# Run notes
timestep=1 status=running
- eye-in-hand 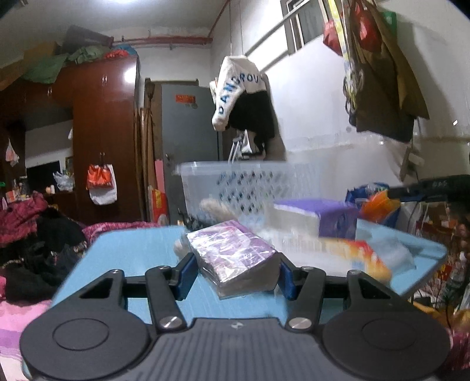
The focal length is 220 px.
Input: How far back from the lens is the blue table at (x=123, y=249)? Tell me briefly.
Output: Depth: 1.1 feet.
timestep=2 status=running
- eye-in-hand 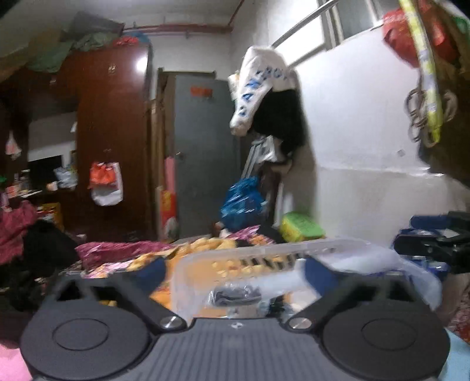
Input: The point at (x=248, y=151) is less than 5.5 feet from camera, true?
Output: No
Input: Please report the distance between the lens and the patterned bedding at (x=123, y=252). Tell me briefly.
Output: Somewhere near 3.2 feet.
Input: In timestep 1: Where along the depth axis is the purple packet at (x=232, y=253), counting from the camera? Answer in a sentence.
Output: I'd say 0.4 feet.
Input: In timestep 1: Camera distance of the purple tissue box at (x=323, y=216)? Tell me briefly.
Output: Roughly 0.8 feet.
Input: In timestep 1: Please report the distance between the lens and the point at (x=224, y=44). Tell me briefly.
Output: 7.1 feet, roughly.
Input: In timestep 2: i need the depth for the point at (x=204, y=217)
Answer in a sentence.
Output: That's 8.7 feet.
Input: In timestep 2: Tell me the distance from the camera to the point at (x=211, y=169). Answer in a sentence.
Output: It's roughly 8.4 feet from the lens.
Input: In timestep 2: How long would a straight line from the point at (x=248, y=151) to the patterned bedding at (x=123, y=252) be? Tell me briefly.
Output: 6.0 feet or so.
